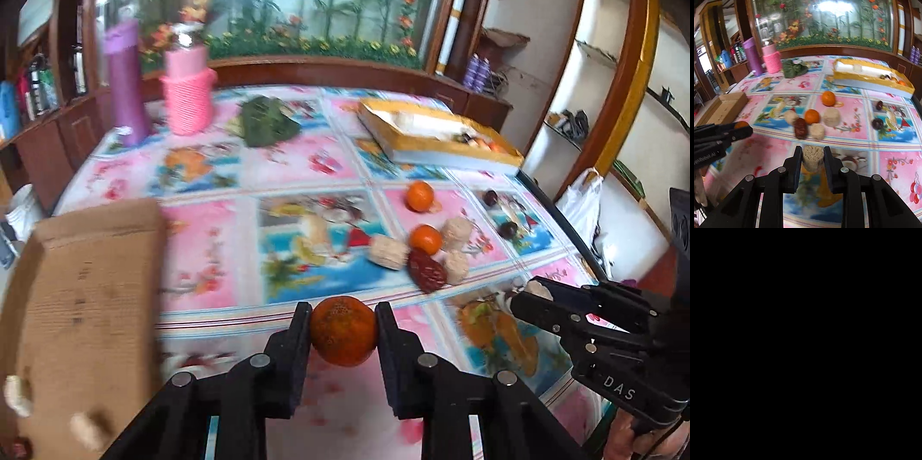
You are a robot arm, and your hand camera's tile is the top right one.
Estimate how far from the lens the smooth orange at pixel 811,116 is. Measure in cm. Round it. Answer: 21
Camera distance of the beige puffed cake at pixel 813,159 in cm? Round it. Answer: 10
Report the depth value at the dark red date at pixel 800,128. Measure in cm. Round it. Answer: 19
